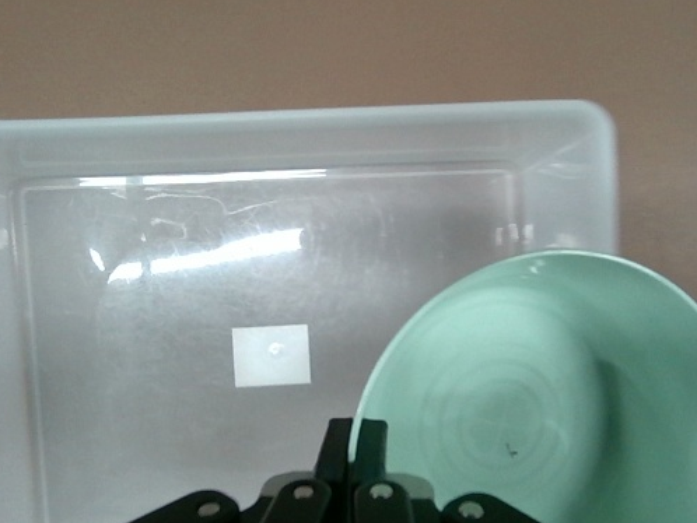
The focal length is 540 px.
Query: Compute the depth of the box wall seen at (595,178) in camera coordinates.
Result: 23.3 cm or so.
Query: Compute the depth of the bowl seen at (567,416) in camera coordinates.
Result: 18.2 cm or so.
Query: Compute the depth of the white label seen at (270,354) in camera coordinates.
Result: 32.3 cm or so.
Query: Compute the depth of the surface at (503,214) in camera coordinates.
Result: 31.7 cm or so.
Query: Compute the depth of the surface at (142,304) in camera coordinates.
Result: 32.4 cm or so.
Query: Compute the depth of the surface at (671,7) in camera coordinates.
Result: 31.0 cm or so.
